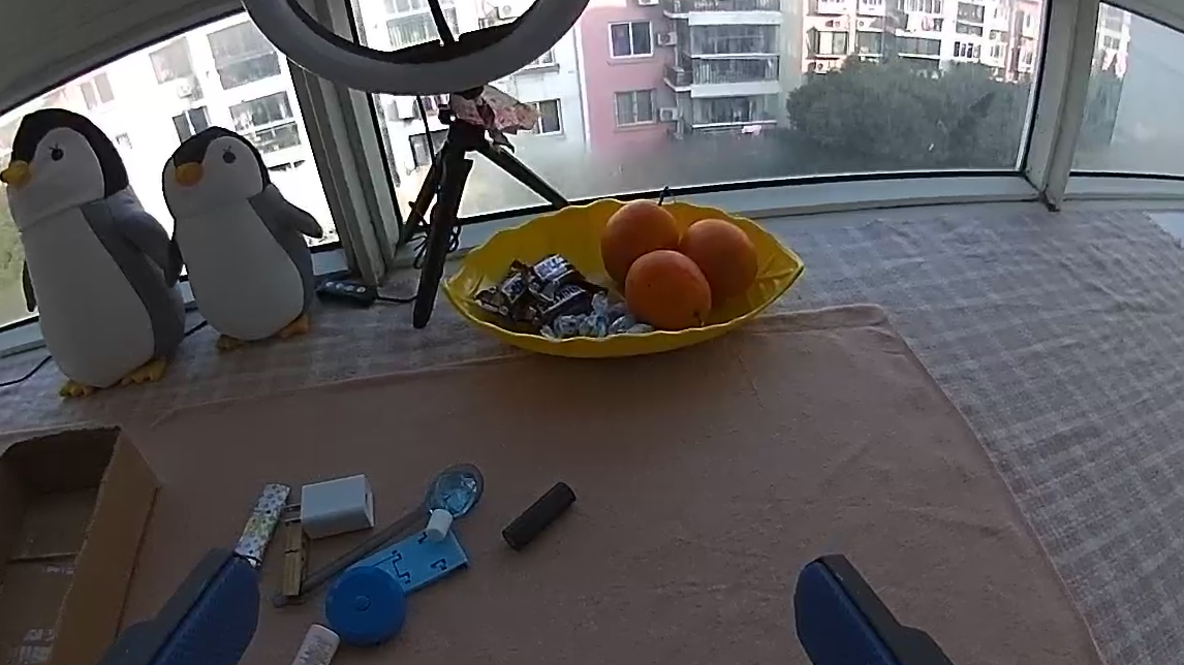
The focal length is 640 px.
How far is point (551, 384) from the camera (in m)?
0.506
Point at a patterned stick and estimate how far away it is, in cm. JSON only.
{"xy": [266, 519], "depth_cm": 42.2}
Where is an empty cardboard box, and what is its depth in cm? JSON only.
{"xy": [36, 564], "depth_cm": 40.6}
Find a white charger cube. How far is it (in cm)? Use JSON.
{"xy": [338, 504], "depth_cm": 40.9}
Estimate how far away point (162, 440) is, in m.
0.512
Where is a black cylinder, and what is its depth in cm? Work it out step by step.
Position in the image: (539, 514)
Opposite edges: (507, 544), (572, 489)
Span in the image = √((572 − 507)² + (544 − 489)²) = 85 px
Actual span ≈ 5.5 cm
Depth = focal length × actual span / span in the image = 640 × 5.5 / 85 = 41.4 cm
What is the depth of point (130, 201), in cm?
54.7
